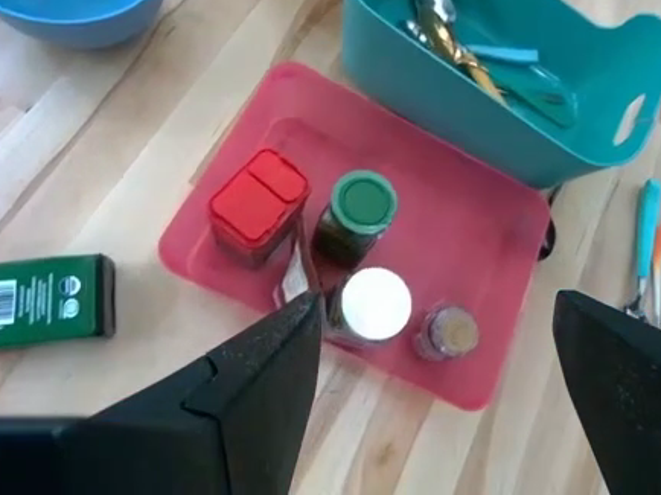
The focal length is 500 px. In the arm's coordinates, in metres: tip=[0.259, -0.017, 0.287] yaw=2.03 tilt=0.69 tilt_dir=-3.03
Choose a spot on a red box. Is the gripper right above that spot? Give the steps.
Red box: pixel (258, 204)
Where the gripper would land: (307, 357)
Error right in the image ≈ -0.046 m
Error up in the image ≈ 0.095 m
Image right, in the arm's axes = (cos(yaw), sin(yaw)) = (cos(2.03), sin(2.03)) = (-0.443, 0.896)
Image up, in the arm's axes = (-sin(yaw), cos(yaw)) = (-0.896, -0.443)
Move = error right · image right + error up · image up = -0.046 · (-0.443, 0.896) + 0.095 · (-0.896, -0.443) = (-0.065, -0.083) m
Goal = tip + move = (0.259, -0.017) + (-0.065, -0.083) = (0.194, -0.100) m
Distance to move = √((-0.065)² + (-0.083)²) = 0.105 m
Lined up (within 0.02 m)? 0.105 ≥ 0.02, so no
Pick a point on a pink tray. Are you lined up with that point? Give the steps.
Pink tray: pixel (463, 236)
Where the gripper would land: (307, 357)
Error right in the image ≈ 0.137 m
Error up in the image ≈ 0.107 m
Image right, in the arm's axes = (cos(yaw), sin(yaw)) = (cos(2.03), sin(2.03)) = (-0.443, 0.896)
Image up, in the arm's axes = (-sin(yaw), cos(yaw)) = (-0.896, -0.443)
Move = error right · image right + error up · image up = 0.137 · (-0.443, 0.896) + 0.107 · (-0.896, -0.443) = (-0.157, 0.075) m
Goal = tip + move = (0.259, -0.017) + (-0.157, 0.075) = (0.102, 0.058) m
Distance to move = √((-0.157)² + 0.075²) = 0.174 m
Lined up (within 0.02 m)? 0.174 ≥ 0.02, so no
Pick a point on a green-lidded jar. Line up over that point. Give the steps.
Green-lidded jar: pixel (358, 212)
Where the gripper would land: (307, 357)
Error right in the image ≈ 0.018 m
Error up in the image ≈ 0.087 m
Image right, in the arm's axes = (cos(yaw), sin(yaw)) = (cos(2.03), sin(2.03)) = (-0.443, 0.896)
Image up, in the arm's axes = (-sin(yaw), cos(yaw)) = (-0.896, -0.443)
Move = error right · image right + error up · image up = 0.018 · (-0.443, 0.896) + 0.087 · (-0.896, -0.443) = (-0.086, -0.022) m
Goal = tip + move = (0.259, -0.017) + (-0.086, -0.022) = (0.173, -0.039) m
Distance to move = √((-0.086)² + (-0.022)²) = 0.089 m
Lined up to begin with (within 0.02 m)? 0.089 ≥ 0.02, so no
